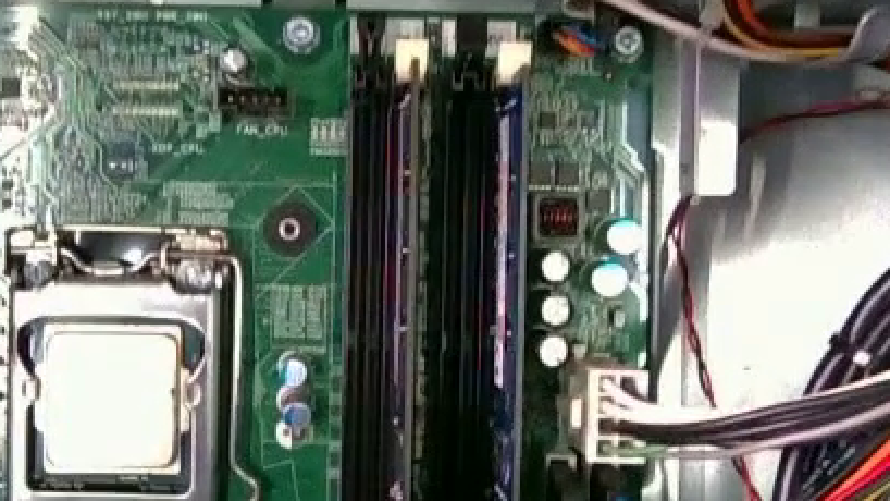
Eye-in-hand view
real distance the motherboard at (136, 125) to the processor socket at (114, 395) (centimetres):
6.0
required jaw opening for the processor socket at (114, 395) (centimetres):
3.2
